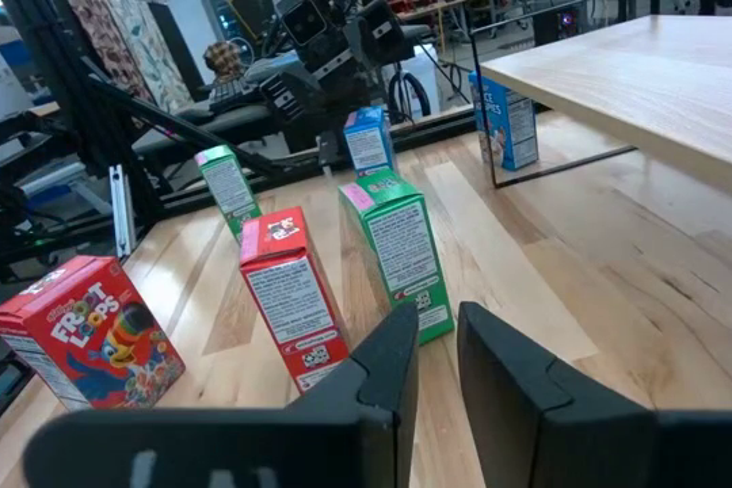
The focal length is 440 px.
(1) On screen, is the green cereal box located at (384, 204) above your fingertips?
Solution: yes
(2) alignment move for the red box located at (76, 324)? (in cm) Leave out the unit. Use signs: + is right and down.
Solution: -23.3, +10.0
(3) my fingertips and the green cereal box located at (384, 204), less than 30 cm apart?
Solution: yes
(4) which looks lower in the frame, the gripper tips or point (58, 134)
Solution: the gripper tips
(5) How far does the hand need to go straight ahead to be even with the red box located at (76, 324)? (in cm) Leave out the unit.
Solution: 16.7
